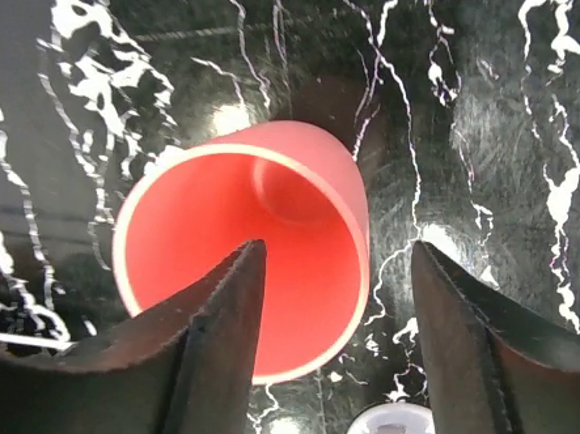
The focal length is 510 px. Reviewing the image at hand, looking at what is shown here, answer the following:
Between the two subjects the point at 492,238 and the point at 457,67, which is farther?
the point at 492,238

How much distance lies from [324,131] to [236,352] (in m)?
0.128

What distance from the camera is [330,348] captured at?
6.21 inches

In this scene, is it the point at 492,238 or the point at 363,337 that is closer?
the point at 492,238

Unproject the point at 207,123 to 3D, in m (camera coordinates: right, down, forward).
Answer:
(-0.040, -0.046, 0.253)

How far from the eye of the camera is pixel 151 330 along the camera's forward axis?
88mm

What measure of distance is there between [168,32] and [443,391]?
20.4 cm

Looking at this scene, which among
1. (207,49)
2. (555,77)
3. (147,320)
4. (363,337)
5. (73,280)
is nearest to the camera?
(147,320)

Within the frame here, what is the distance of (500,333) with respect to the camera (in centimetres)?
7.8

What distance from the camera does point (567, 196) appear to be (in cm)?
22.9

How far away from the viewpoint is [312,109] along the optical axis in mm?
240

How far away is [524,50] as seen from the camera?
21.1 cm

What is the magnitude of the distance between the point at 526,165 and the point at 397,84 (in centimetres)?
7.2

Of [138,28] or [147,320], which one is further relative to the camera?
[138,28]

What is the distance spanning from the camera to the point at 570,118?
21.7 centimetres

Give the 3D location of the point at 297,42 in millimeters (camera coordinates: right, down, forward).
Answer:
(4, -80, 231)

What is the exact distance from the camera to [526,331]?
0.080m

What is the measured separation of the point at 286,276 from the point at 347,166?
5.8cm

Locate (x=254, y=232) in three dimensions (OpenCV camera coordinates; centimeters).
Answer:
(-1.6, 0.7, 24.1)

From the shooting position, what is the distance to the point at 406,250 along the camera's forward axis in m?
0.255

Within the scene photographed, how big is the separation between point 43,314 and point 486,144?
10.35 inches

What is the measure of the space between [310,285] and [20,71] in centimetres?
18.3

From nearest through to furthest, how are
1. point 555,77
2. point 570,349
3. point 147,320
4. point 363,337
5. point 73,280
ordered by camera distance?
point 570,349 < point 147,320 < point 555,77 < point 363,337 < point 73,280
